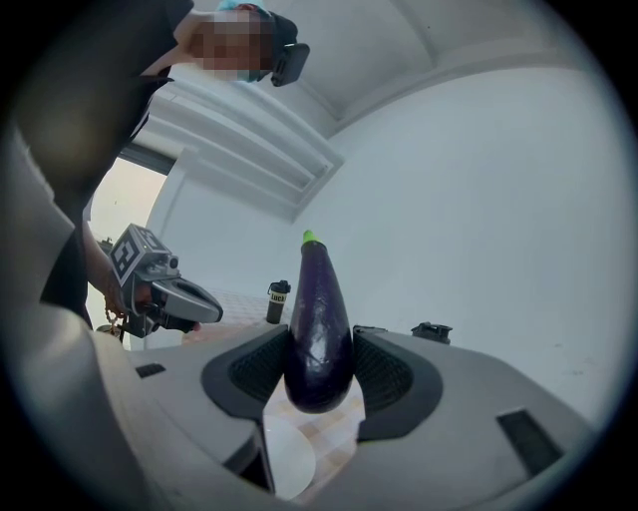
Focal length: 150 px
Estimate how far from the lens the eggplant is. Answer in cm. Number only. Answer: 10.2
